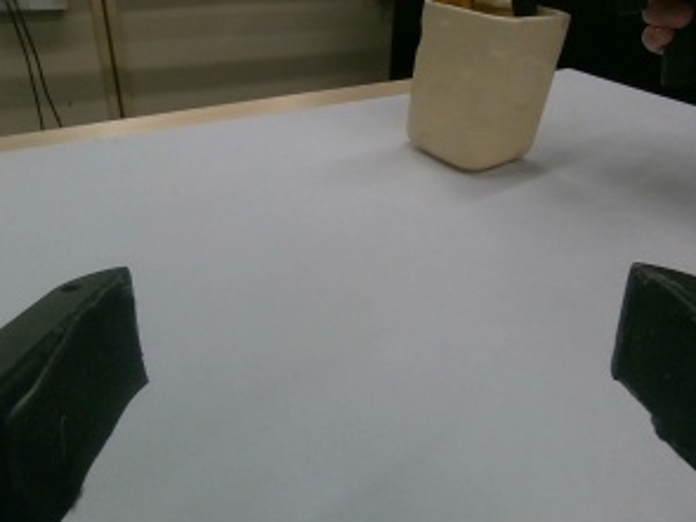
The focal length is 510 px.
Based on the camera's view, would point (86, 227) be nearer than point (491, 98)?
Yes

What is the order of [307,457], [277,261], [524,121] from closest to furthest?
[307,457] < [277,261] < [524,121]

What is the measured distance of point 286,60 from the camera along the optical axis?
166.5 cm

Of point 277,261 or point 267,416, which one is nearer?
point 267,416

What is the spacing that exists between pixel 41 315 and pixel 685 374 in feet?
0.317

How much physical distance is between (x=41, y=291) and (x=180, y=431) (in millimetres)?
111

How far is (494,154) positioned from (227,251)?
0.212 meters

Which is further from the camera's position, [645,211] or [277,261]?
[645,211]

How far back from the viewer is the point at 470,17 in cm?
33.1

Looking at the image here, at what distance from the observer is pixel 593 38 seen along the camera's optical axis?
102.8cm

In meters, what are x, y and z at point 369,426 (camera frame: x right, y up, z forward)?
(0.008, -0.062, 0.193)

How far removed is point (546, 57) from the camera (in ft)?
1.158

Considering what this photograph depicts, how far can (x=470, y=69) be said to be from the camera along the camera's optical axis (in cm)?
34.4

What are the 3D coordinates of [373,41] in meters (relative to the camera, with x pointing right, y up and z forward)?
(0.092, 0.795, 1.838)

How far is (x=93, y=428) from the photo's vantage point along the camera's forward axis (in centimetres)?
7.6

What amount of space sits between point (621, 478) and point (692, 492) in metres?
0.023

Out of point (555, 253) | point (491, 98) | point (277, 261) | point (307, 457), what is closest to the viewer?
point (307, 457)

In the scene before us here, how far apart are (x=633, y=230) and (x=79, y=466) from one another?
0.350m

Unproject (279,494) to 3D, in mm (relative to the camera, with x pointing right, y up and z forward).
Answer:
(-23, -77, 167)

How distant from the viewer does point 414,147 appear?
0.418 meters

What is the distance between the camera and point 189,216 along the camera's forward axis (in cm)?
30.3

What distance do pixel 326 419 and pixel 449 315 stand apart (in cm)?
8.7

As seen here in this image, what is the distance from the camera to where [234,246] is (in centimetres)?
28.1
